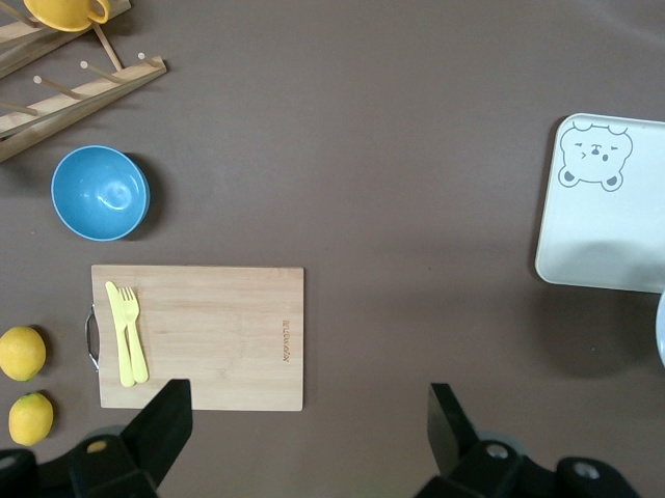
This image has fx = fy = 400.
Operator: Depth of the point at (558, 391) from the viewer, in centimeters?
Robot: Approximately 67.5cm.
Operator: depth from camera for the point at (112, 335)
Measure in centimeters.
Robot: Approximately 63.6cm.
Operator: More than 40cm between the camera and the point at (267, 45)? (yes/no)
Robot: Yes.
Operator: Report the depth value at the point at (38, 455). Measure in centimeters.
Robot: Approximately 67.5cm.
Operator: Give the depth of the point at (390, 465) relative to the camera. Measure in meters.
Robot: Approximately 0.688m.
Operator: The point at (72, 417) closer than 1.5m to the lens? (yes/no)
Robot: Yes.
